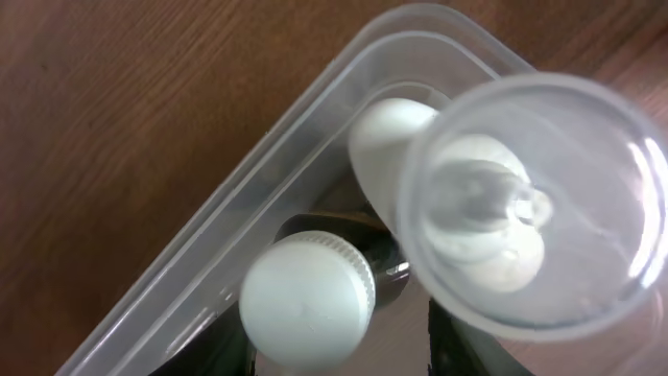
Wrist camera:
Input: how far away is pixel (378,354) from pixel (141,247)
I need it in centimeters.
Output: 15.9
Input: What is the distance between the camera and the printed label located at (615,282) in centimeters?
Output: Not in the image
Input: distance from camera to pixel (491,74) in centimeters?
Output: 17.7
